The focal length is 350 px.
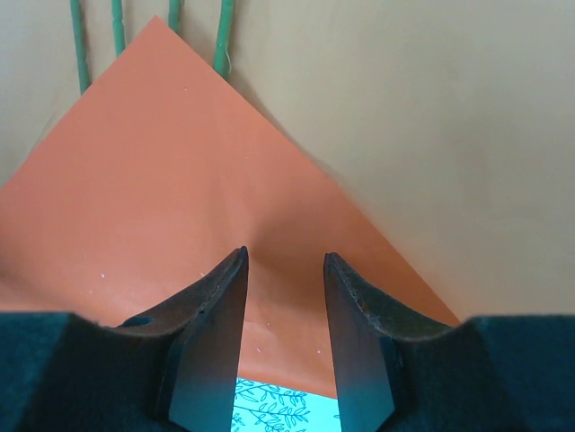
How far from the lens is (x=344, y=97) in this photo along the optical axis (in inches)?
5.74

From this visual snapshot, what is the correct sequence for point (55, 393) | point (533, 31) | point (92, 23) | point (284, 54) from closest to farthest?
point (55, 393) < point (533, 31) < point (284, 54) < point (92, 23)

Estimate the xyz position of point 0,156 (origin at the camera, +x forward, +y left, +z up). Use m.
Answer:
(0.214, 0.177, 0.036)

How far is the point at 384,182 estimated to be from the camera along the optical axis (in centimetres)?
14.6

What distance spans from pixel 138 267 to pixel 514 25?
0.595ft

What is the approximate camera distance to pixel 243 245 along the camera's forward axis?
156 millimetres

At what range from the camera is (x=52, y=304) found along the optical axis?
0.170 m

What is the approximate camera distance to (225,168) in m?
0.152

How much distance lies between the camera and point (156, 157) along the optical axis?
0.156m

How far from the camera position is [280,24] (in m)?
0.149

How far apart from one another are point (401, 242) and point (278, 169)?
60 millimetres

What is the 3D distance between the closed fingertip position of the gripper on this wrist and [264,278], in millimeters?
15

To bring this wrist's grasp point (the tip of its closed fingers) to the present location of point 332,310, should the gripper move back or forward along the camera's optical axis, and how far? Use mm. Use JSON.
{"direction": "back", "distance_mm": 32}

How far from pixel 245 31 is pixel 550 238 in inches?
5.84

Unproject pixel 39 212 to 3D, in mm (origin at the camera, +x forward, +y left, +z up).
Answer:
(167, 119, 1)

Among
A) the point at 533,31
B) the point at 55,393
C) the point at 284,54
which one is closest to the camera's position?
the point at 55,393

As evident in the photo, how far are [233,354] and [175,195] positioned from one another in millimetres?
78

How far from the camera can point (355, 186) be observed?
14.9 cm

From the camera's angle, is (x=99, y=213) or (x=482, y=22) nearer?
(x=482, y=22)

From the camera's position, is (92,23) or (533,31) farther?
(92,23)

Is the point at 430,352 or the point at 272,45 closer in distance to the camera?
the point at 430,352

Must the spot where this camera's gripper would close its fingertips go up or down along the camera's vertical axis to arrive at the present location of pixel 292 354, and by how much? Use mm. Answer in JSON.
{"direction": "down", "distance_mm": 46}

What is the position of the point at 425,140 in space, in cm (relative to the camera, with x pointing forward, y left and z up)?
(13.8, -5.4, 2.9)

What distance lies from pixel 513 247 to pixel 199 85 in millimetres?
141

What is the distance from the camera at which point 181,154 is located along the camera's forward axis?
0.154 metres

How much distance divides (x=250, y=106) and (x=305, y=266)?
72 millimetres

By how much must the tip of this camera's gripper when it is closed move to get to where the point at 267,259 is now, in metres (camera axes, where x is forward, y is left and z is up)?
(0.006, 0.008, -0.001)
